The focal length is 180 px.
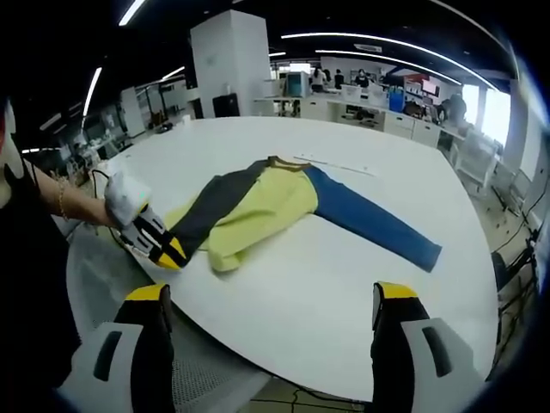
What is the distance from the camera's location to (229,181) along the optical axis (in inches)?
20.31

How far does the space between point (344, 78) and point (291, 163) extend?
20.491ft

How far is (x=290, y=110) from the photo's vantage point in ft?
12.74

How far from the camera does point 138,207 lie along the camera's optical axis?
226 mm

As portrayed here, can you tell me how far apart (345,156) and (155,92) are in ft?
22.36

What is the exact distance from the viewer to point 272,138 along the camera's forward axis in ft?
2.65

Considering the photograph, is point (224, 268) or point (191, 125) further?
point (191, 125)

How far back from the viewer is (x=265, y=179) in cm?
50.2

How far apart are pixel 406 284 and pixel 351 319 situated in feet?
0.41

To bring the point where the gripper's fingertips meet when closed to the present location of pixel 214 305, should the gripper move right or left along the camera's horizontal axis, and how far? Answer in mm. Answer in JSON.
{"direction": "left", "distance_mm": 102}

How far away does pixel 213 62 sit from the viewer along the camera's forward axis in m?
2.28

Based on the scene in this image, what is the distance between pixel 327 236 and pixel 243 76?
3051mm

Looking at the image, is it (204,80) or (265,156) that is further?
(204,80)

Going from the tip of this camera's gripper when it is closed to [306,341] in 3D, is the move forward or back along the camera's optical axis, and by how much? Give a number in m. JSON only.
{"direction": "forward", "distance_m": 0.071}

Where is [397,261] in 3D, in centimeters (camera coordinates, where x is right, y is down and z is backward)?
(23.8, 10.3, -27.1)

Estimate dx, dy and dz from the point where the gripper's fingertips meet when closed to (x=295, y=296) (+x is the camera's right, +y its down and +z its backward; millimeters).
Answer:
(26, 83, -129)

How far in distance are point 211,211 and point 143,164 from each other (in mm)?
709

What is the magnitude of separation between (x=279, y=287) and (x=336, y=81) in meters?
6.59

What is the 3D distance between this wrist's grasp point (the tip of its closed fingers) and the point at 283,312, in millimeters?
150

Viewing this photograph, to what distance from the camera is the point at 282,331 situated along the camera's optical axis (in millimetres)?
214

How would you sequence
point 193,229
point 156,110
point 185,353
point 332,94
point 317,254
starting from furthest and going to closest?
point 156,110, point 332,94, point 193,229, point 317,254, point 185,353

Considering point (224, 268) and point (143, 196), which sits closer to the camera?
point (143, 196)

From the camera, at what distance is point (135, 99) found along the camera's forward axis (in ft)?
13.35

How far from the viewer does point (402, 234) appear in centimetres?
31.6

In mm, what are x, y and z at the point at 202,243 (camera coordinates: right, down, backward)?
(-142, 74, -354)

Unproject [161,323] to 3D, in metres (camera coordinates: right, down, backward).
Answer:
(-0.052, 0.055, -0.062)

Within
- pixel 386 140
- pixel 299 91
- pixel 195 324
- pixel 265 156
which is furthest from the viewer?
pixel 299 91
